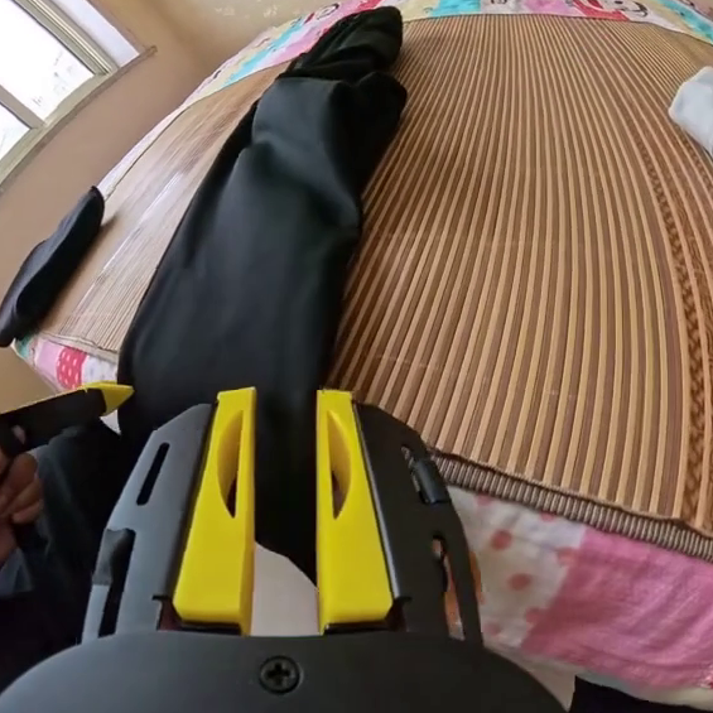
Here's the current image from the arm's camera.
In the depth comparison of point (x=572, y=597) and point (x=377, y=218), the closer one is point (x=572, y=597).
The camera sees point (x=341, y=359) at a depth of 20.0 centimetres.
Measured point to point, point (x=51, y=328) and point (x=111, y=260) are 16.2 centimetres apart.
